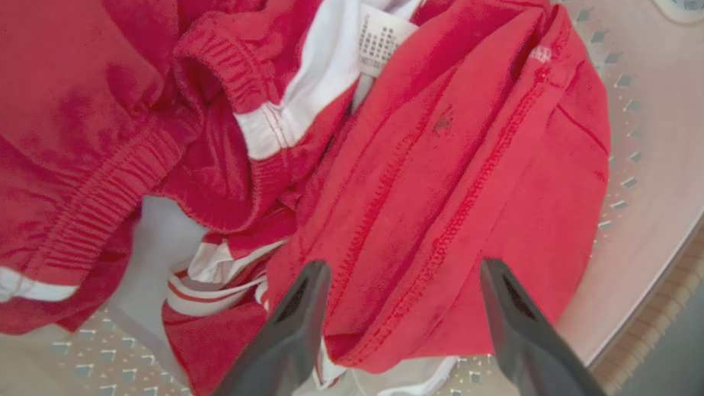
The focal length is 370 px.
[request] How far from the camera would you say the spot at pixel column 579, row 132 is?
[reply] Around 0.144 metres
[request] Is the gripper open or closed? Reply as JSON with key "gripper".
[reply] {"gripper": "open"}
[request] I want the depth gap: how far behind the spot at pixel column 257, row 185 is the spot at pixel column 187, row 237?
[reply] Around 0.040 metres
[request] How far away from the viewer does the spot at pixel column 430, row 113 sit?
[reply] Around 0.142 metres
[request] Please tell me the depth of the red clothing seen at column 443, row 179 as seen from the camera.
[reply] Around 0.135 metres
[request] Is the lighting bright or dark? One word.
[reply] Bright
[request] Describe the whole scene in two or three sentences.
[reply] Red clothes with white trim lie in a pale basket with small holes in its sides. Two dark gripper fingers reach in from the bottom edge. A white tag with printing is visible among the fabric near the top.
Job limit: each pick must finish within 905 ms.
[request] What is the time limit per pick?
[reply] 905 ms
